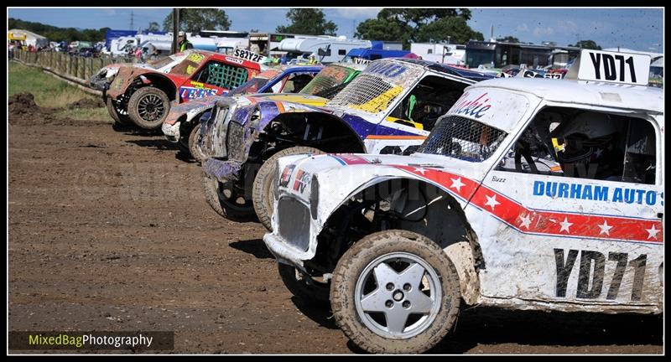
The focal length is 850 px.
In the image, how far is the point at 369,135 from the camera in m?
8.95

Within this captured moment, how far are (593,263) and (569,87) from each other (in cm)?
126

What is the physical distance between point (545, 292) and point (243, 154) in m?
3.87

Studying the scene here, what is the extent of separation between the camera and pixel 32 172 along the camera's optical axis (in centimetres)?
1311

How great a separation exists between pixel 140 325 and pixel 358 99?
448cm

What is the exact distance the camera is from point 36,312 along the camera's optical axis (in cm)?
608

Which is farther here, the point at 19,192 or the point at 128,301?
the point at 19,192

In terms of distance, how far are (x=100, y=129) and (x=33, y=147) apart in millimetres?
4093

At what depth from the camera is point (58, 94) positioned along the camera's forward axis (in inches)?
1193

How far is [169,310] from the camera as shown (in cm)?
629

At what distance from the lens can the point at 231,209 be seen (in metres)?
8.98

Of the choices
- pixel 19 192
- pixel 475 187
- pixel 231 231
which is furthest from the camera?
pixel 19 192

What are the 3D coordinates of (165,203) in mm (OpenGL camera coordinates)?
(-2182, -286, -10930)

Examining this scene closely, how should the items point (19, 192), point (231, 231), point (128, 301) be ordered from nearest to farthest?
1. point (128, 301)
2. point (231, 231)
3. point (19, 192)

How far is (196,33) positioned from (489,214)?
5452 cm

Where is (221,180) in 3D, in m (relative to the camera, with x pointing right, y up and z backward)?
(-1.12, 0.00, -8.39)

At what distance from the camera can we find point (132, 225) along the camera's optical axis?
940 cm

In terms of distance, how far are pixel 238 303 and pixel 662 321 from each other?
3196 millimetres

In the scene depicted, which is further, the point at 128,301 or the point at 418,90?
the point at 418,90

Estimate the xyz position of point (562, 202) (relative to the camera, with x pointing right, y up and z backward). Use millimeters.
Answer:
(1459, -138, -5473)

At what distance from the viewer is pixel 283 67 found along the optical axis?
15.5m

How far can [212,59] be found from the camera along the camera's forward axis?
17.9m

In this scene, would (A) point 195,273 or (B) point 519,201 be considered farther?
(A) point 195,273
